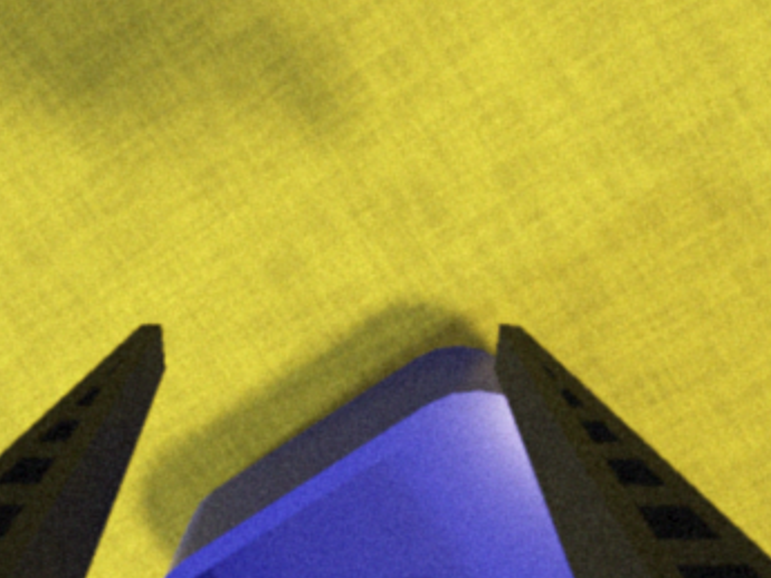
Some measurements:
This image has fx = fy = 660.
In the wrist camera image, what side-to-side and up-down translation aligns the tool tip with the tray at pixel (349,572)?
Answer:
Shift 0.8 cm right and 14.1 cm down.
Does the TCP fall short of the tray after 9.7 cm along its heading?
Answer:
Nope.
